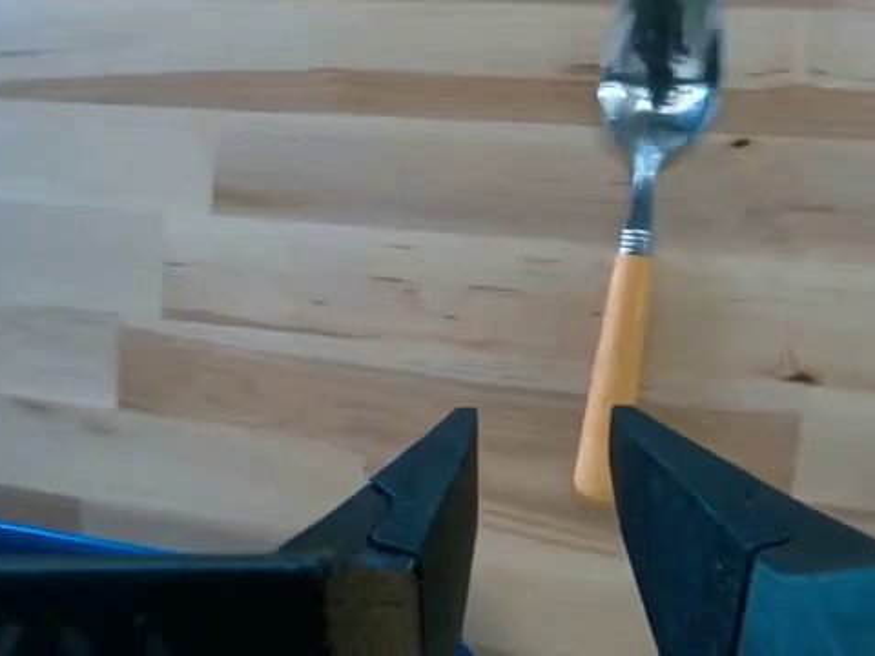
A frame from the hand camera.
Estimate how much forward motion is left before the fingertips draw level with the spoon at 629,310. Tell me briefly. Roughly 0.116m ahead of the tips.
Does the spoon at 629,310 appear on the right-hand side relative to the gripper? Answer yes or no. yes
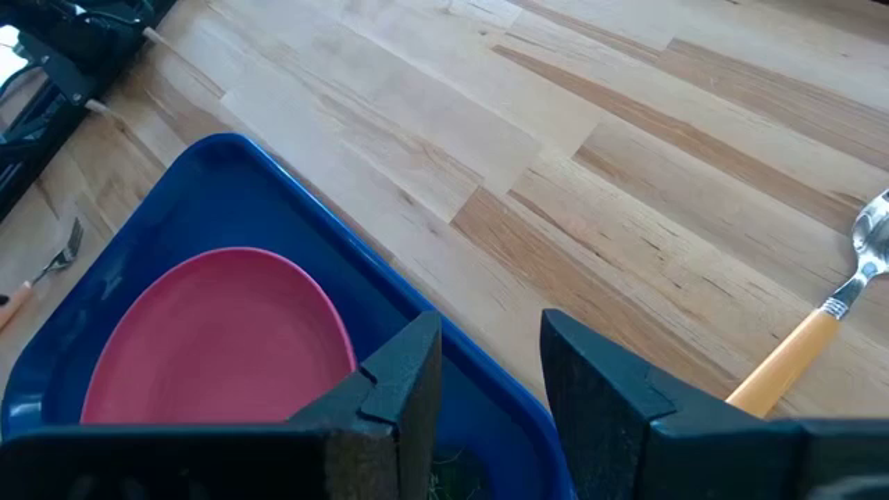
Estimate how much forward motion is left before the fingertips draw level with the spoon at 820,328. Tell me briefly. Roughly 0.121m ahead of the tips.
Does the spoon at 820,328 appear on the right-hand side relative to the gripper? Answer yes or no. yes
